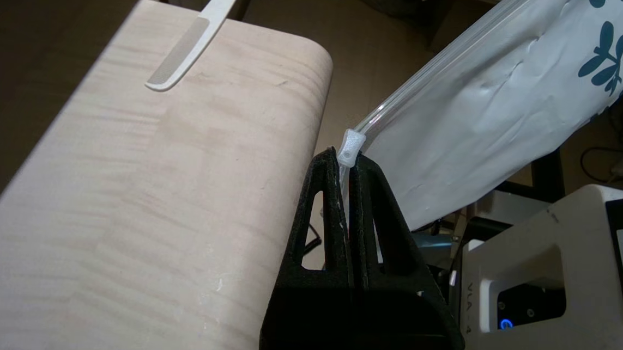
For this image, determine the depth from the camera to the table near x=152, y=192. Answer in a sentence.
From the lens, the table near x=152, y=192 is about 27.3 centimeters away.

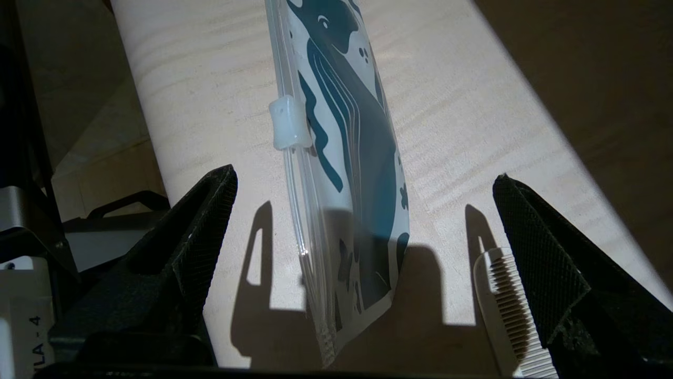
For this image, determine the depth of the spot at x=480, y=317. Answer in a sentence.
From the lens, the spot at x=480, y=317 is about 15.5 centimeters away.

